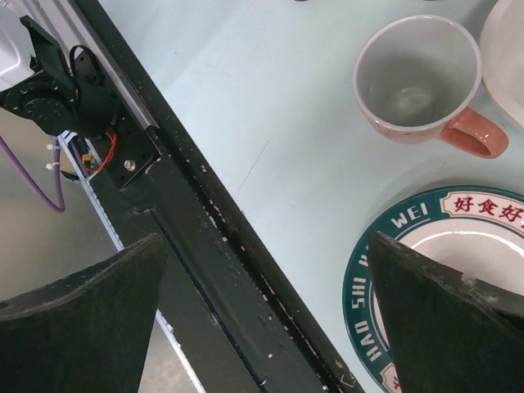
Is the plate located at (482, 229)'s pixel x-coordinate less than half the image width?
No.
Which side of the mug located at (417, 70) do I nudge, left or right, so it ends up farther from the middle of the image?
Left.
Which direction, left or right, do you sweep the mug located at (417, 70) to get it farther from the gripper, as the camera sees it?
Right.
